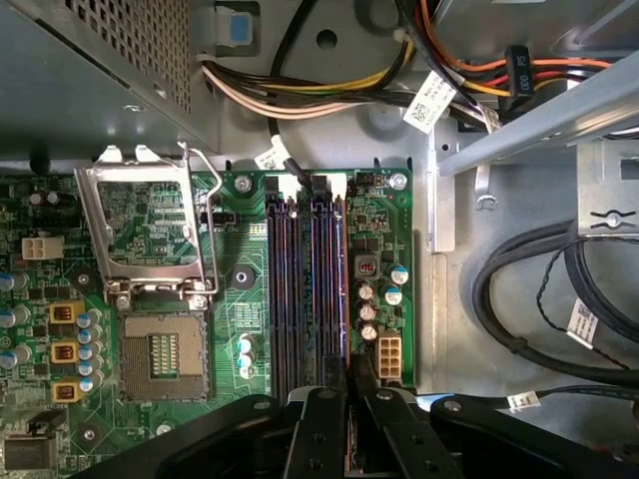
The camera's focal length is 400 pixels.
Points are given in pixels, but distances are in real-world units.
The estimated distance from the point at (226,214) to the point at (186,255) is 2.9 cm.
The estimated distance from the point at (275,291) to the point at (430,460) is 11.2 cm.
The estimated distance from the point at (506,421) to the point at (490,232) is 12.0 cm.
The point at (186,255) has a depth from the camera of 18.3 cm.
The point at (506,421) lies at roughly 9.7 cm from the camera.
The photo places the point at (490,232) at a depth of 19.8 cm.
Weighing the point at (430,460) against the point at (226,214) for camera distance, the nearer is the point at (430,460).
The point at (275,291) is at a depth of 17.9 cm.
